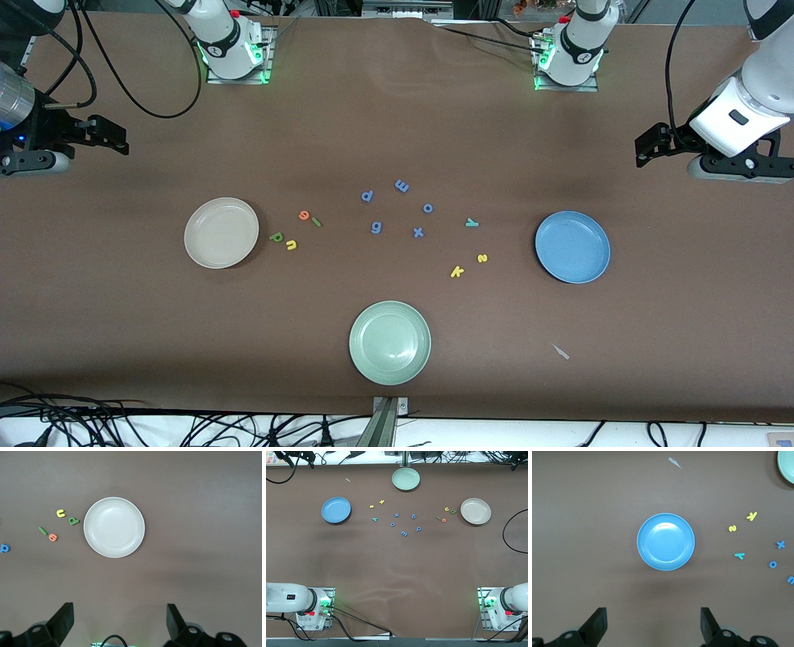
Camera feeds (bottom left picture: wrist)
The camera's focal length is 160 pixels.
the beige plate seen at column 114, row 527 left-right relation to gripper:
left
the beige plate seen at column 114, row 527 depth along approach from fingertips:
38 centimetres
